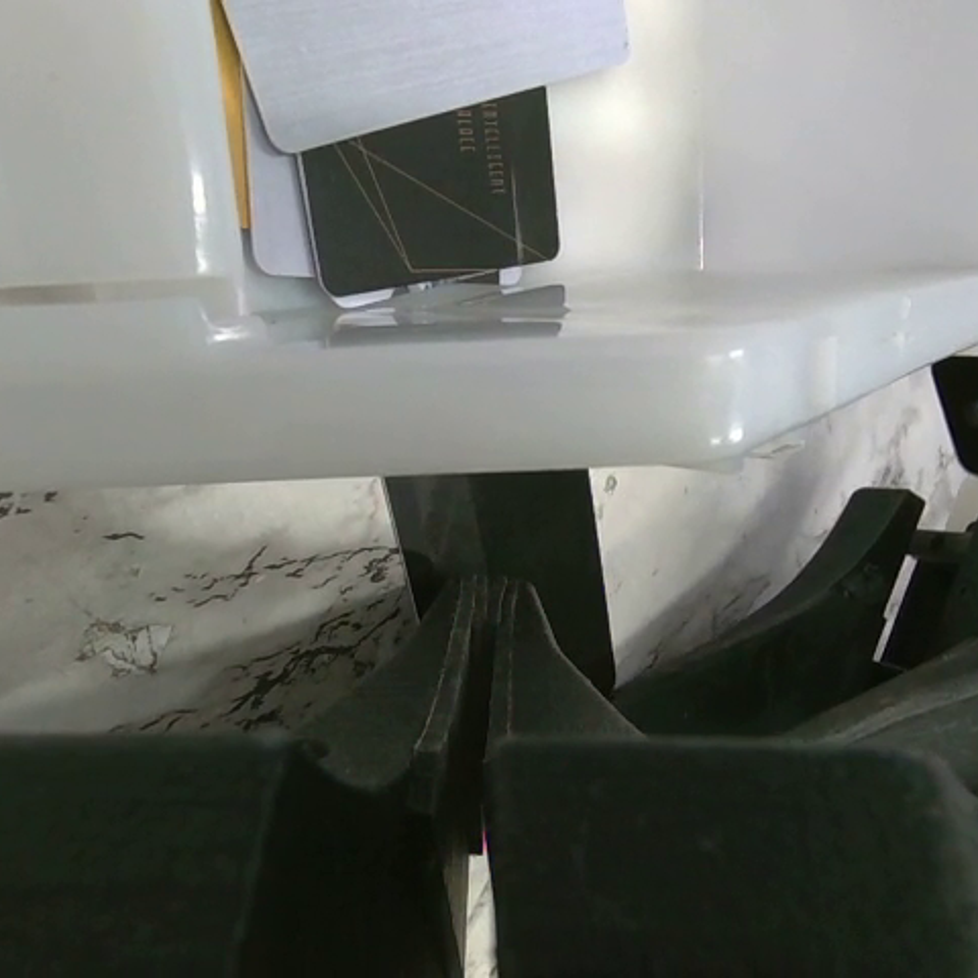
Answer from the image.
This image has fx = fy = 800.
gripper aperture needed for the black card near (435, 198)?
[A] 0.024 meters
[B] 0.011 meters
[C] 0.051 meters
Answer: [A]
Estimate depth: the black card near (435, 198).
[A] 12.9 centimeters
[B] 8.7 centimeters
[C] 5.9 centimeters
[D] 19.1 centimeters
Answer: [A]
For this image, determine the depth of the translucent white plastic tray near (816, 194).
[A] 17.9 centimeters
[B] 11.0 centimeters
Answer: [A]
